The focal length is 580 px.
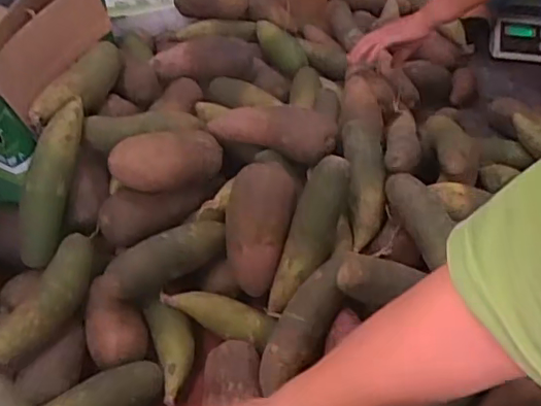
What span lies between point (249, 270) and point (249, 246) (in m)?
0.032

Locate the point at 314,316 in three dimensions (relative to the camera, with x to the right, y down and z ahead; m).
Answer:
(0.050, 0.129, 0.662)

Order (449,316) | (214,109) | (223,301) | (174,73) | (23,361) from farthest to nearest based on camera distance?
(174,73), (214,109), (223,301), (23,361), (449,316)

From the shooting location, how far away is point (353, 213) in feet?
2.554

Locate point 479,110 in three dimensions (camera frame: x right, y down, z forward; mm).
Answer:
(438, -193, 1202)

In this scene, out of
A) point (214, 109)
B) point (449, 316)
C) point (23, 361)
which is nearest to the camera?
point (449, 316)

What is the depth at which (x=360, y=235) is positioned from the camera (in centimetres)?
76.8

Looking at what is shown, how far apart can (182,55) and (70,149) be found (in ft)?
0.990

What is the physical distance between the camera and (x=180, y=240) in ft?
2.398

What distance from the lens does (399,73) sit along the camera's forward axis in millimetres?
1117

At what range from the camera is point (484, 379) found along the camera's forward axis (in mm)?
347

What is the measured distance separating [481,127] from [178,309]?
783 millimetres

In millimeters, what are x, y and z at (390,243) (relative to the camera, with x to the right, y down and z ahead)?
(155, 53, 751)

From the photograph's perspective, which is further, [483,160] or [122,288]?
[483,160]

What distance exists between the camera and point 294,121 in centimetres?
84.0

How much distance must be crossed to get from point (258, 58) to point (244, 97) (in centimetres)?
21.8

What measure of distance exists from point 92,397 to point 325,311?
0.265 meters

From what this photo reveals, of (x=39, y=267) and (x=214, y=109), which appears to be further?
(x=214, y=109)

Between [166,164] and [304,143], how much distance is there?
7.62 inches

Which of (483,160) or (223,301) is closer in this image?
(223,301)

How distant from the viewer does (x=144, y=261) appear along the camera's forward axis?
711 millimetres

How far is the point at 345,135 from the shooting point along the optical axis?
80.1cm

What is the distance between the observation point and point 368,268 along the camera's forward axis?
25.65 inches
